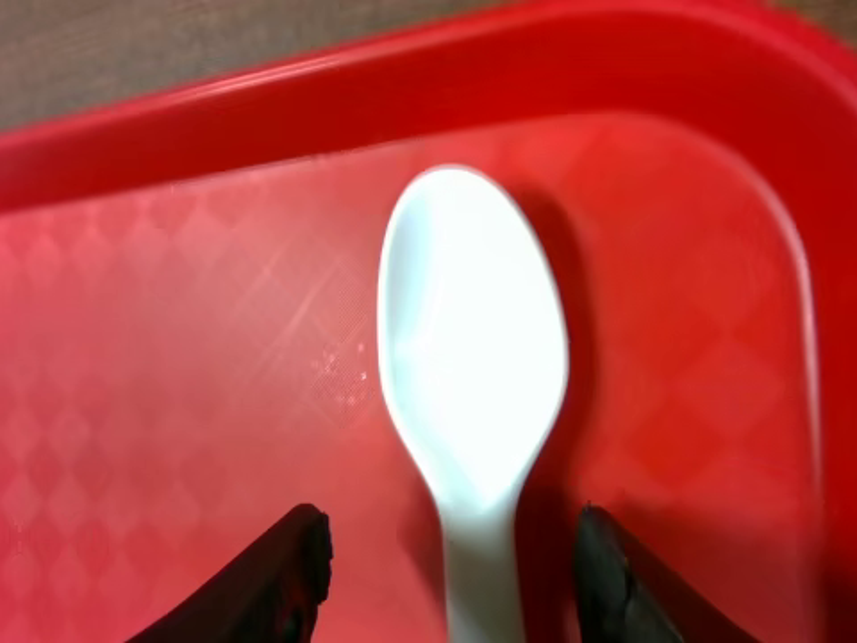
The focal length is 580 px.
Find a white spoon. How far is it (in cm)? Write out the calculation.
Location: (472, 358)
Edges: (387, 408), (560, 401)
Size in the image = sqrt((560 - 387)^2 + (408 - 401)^2) = 173 px
Actual size ≈ 3.1 cm
Distance = focal length * actual size / size in the image = 580 * 3.1 / 173 = 10.4 cm
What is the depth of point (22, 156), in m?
0.136
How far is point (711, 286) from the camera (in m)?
0.094
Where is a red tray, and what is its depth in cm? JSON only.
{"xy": [95, 322], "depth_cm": 14.2}
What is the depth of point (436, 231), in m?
0.100
